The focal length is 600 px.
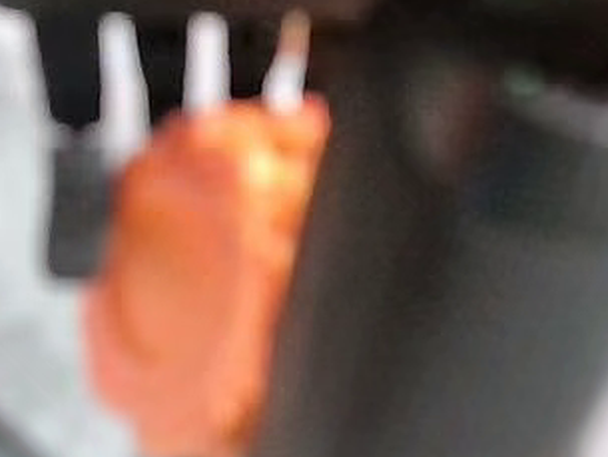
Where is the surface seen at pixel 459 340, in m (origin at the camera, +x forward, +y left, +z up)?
(0.057, -0.014, -0.010)

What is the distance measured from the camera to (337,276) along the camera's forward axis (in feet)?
0.207

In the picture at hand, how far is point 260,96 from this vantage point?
0.147m

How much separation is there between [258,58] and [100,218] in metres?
0.053

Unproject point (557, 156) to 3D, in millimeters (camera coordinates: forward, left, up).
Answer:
(48, -19, 5)

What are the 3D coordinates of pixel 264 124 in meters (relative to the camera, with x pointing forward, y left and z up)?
(0.136, 0.009, 0.024)

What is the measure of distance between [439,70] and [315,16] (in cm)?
2.9

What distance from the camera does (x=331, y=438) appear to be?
2.70 inches

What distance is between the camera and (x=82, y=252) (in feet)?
0.442

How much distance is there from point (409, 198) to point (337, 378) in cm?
2.3

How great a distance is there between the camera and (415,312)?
57mm

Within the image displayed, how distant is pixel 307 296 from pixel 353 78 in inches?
0.95

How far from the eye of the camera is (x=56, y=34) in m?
0.112

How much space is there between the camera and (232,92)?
0.147 meters

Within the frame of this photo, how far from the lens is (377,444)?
0.066 meters

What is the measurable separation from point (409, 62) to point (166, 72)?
0.096 m

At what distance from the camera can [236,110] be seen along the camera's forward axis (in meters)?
0.141
